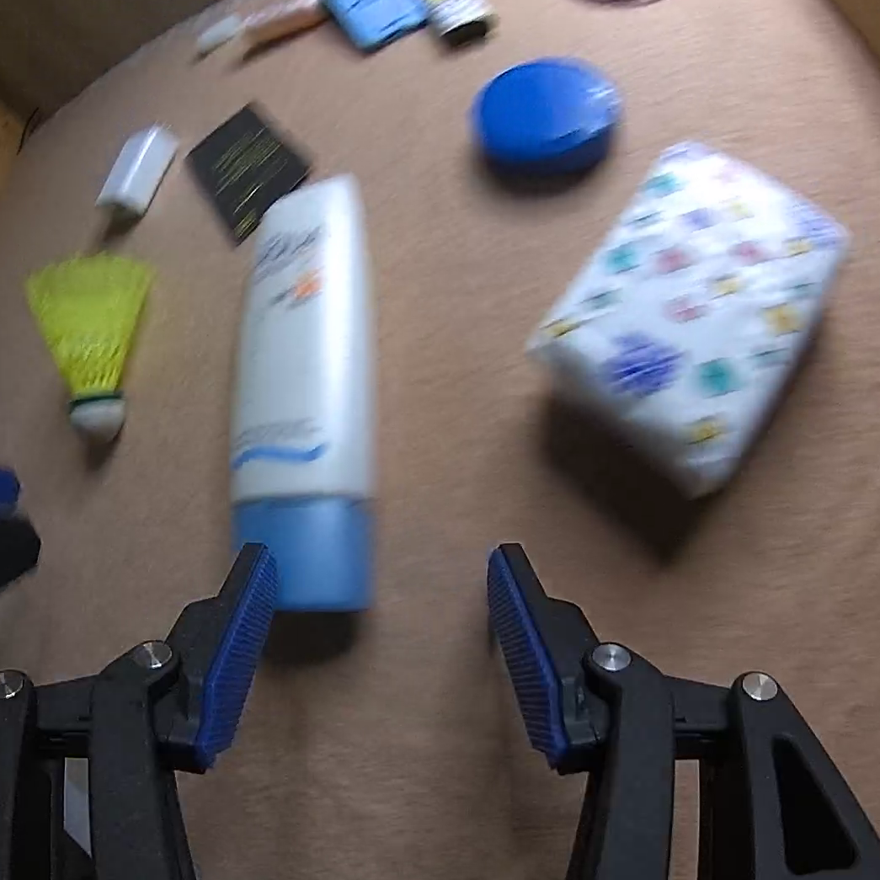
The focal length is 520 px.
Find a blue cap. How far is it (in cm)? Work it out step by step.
Location: (318, 538)
Endpoints: (302, 498), (302, 610)
Size in the image = 610 - 498 = 112 px
True size ≈ 2.9 cm
Depth = focal length * true size / size in the image = 520 * 2.9 / 112 = 13.5 cm
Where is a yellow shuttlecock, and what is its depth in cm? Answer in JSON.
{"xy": [84, 302], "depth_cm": 20.1}
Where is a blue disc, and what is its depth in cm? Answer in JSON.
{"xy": [543, 116], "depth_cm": 13.9}
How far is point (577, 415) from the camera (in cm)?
13.1
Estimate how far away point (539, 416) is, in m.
0.136
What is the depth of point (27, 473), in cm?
26.9
